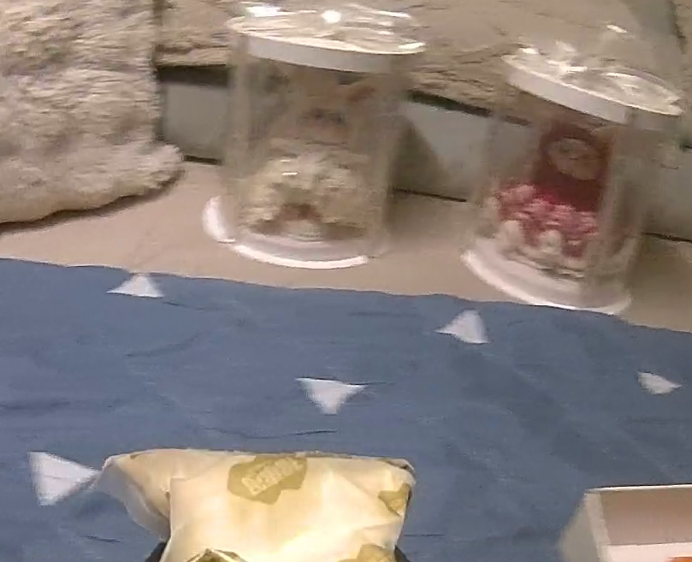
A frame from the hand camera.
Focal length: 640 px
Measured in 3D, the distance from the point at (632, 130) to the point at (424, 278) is 25.3 cm.
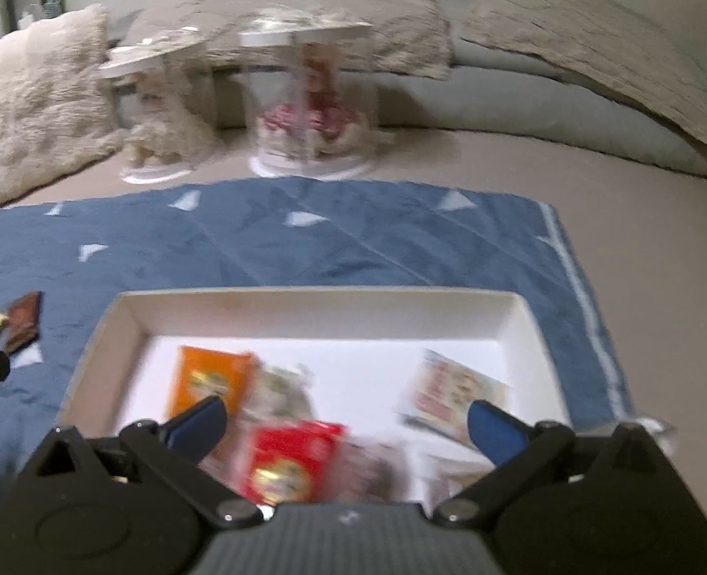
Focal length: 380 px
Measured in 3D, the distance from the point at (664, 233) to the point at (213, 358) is 66.8 cm.
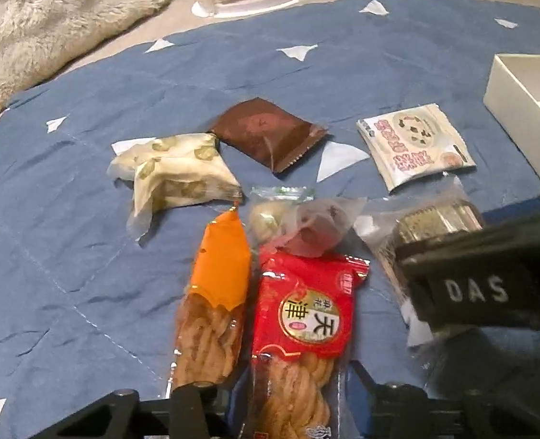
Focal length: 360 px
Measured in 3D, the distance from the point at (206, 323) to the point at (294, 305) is 4.1 cm.
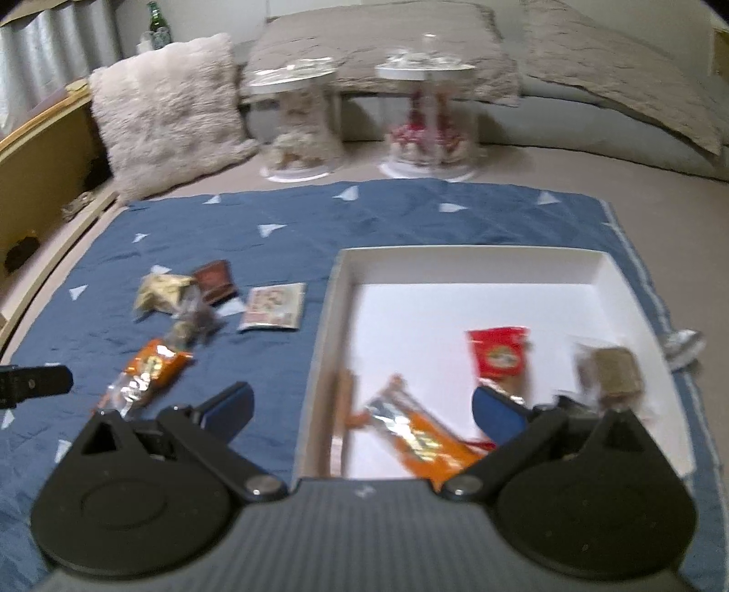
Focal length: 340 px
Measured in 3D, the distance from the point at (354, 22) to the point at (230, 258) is 74.4 cm.
